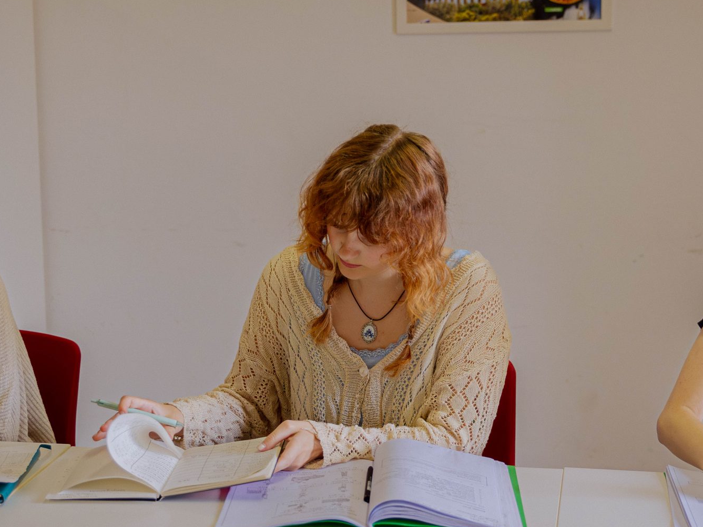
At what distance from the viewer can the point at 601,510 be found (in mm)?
1647

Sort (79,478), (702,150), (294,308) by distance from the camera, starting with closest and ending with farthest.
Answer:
1. (79,478)
2. (294,308)
3. (702,150)

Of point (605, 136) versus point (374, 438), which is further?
point (605, 136)

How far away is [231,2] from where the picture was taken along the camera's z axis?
3.01m

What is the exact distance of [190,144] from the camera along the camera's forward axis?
3.09m

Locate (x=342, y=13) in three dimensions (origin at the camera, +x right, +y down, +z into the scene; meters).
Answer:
(-0.03, -0.69, 2.95)

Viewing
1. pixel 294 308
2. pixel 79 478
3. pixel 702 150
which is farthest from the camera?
pixel 702 150

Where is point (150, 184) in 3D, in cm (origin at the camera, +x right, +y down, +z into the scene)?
(-60, -23, 314)

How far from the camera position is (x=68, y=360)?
2.35 meters

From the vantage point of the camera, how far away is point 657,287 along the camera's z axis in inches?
115

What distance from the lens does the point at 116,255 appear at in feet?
10.4

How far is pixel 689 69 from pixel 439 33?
0.67 metres

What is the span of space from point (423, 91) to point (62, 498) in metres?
1.66

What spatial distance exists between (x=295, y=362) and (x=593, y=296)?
1.15m

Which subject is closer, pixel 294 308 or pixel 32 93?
pixel 294 308

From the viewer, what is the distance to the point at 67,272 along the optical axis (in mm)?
3224

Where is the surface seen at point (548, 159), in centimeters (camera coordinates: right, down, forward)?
(55, -29, 291)

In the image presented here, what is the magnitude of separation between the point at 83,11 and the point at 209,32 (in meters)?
0.38

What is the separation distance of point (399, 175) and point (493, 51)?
3.47ft

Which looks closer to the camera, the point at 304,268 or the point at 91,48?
the point at 304,268

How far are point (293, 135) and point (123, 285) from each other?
71 centimetres

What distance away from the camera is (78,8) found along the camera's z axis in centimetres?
308

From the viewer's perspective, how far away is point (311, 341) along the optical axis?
210 cm
